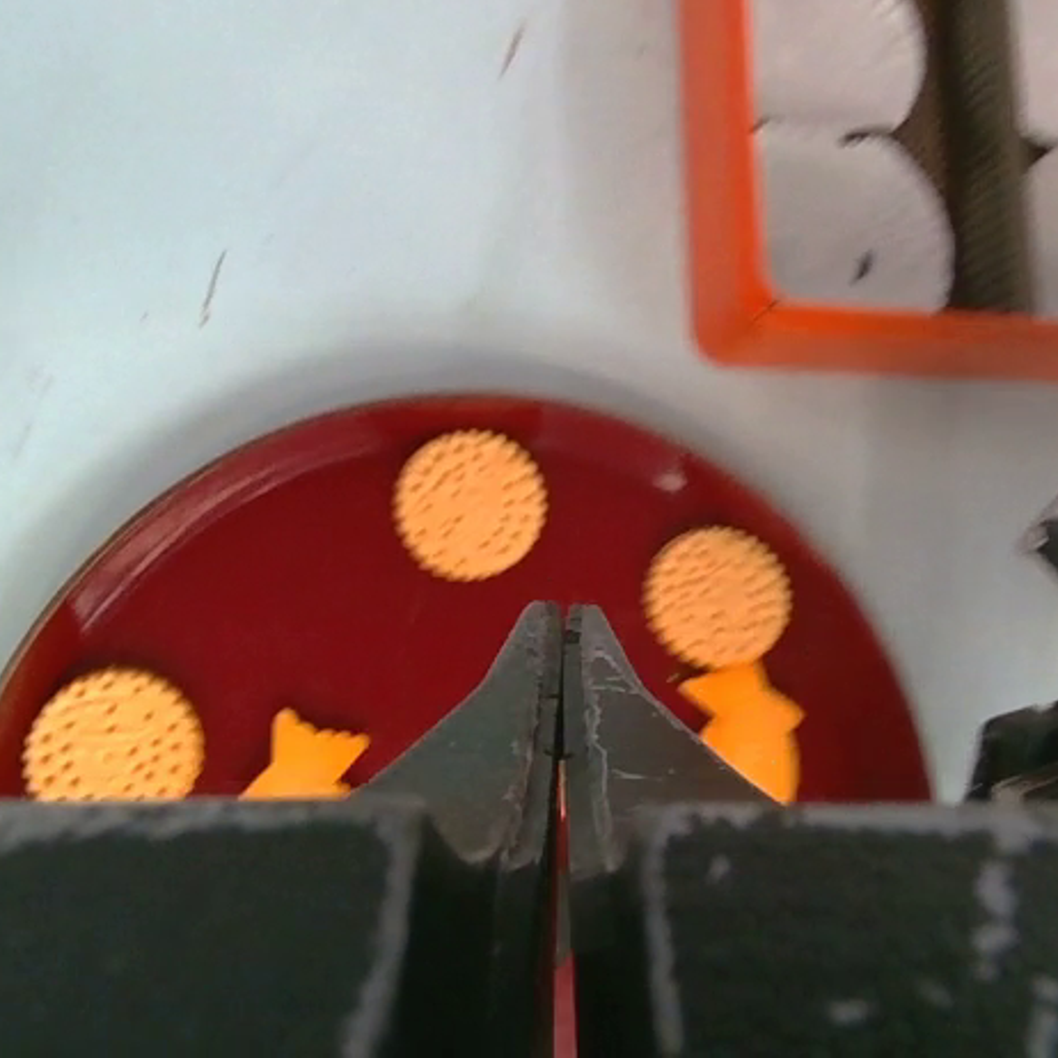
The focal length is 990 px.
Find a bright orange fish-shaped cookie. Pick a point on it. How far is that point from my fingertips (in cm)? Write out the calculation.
Where the fingertips would meet: at (564, 630), depth ≈ 14.9 cm
Bright orange fish-shaped cookie: at (754, 715), depth ≈ 33.4 cm
Forward = object depth - fingertip depth = 33.4 - 14.9 = 18.5 cm
Right of the fingertips ≈ 6.2 cm
Down from the fingertips ≈ 5.1 cm
Straight-line distance = √(forward² + right² + down²) = √(18.5² + 6.2² + 5.1²) = 20.2 cm
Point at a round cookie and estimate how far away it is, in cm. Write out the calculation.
Position in the image: (115, 747)
Edges: (30, 735), (202, 735)
Size in pixels = 202 - 30 = 172 px
Physical size ≈ 4.9 cm
Depth = focal length × physical size / size in pixels = 990 × 4.9 / 172 = 28.2 cm
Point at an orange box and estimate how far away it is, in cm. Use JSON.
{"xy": [761, 330], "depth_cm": 31.4}
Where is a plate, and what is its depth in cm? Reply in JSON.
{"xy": [257, 594], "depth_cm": 31.2}
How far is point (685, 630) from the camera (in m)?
0.33
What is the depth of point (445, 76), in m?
0.35
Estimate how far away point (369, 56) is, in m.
0.35
